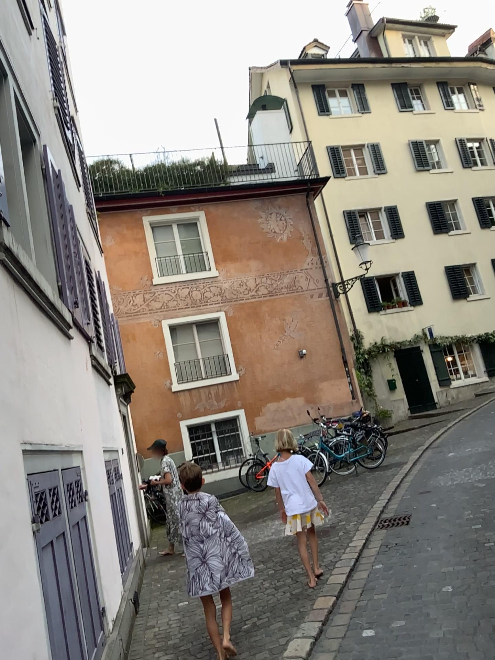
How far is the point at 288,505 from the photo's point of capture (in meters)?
4.69

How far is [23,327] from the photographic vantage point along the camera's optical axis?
103 inches

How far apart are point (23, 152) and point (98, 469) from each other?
8.53 ft

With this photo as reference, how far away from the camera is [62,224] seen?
14.3 ft

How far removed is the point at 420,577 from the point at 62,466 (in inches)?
112

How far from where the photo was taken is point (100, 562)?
4.03 metres

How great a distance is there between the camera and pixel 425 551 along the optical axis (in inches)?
185

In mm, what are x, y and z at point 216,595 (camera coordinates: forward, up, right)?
(3576, -1735, -207)

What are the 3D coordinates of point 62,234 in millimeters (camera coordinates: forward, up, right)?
(4316, 732, -1461)

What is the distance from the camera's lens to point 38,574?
7.40 ft

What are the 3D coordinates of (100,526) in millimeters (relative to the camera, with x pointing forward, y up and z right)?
(4305, -1545, -1155)

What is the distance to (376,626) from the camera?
3.59 m

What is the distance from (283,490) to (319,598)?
884 mm

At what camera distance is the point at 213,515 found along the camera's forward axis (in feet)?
12.0

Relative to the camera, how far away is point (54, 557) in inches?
104
